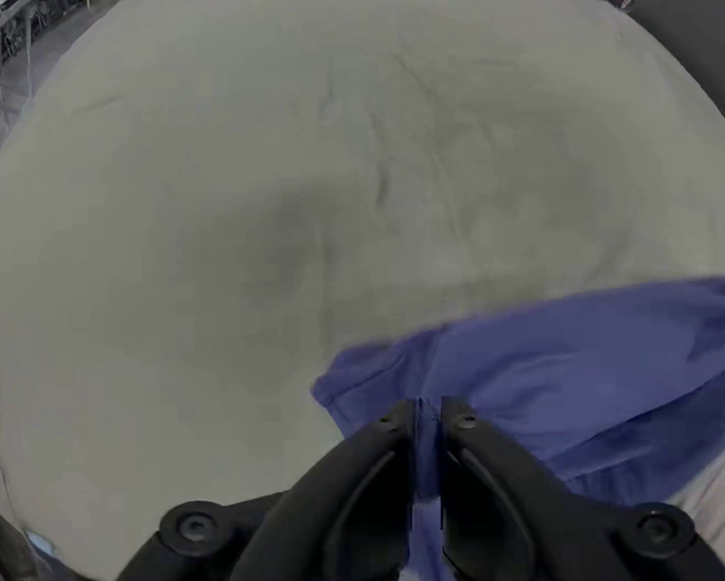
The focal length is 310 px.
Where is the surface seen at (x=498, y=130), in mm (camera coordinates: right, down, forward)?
(140, -170, 280)

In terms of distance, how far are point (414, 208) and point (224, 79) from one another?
27.2cm

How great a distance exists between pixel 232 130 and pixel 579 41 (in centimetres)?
66.9

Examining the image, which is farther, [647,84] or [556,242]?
[647,84]

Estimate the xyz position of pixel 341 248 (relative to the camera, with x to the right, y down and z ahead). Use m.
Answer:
(-0.016, -0.031, 0.236)

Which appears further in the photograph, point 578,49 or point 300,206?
point 578,49

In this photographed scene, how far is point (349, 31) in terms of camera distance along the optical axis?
0.32 m

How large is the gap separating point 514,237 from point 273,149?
0.23m

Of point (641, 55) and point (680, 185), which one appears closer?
point (680, 185)

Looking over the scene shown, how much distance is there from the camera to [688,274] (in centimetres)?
24.4

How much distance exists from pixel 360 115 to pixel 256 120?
102mm

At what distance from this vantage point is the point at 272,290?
0.747ft

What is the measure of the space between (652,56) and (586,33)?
34.9 cm

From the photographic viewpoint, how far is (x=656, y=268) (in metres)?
0.24

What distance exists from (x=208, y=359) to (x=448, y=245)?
20.3cm

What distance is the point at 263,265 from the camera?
0.762ft

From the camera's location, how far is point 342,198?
24.7 cm

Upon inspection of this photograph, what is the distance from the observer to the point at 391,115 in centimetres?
27.6

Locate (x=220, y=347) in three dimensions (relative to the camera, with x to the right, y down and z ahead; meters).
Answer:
(-0.105, 0.042, 0.215)

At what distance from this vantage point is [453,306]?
0.23 m

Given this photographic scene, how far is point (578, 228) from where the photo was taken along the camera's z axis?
25.1cm
